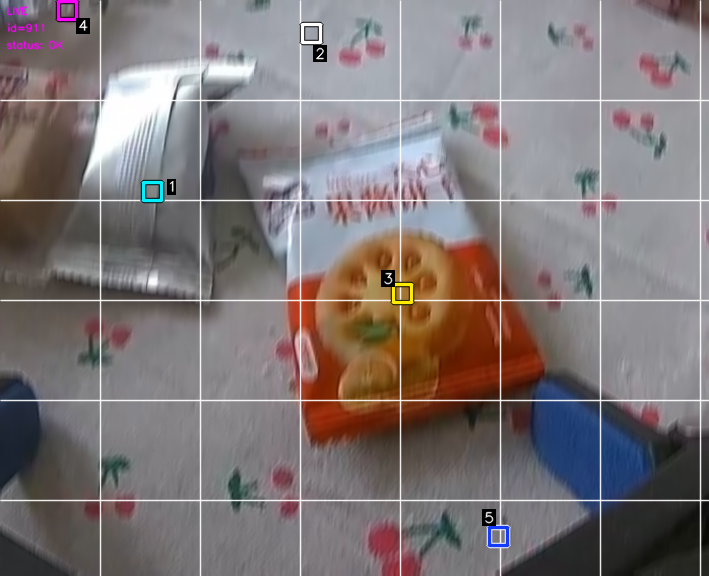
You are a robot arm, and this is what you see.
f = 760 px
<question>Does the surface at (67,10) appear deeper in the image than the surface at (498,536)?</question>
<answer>yep</answer>
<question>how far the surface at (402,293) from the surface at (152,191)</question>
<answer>60 millimeters</answer>
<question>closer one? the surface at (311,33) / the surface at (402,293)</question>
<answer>the surface at (402,293)</answer>
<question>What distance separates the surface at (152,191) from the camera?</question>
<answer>165 millimeters</answer>
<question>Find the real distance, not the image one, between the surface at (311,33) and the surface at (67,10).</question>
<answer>72 millimeters</answer>
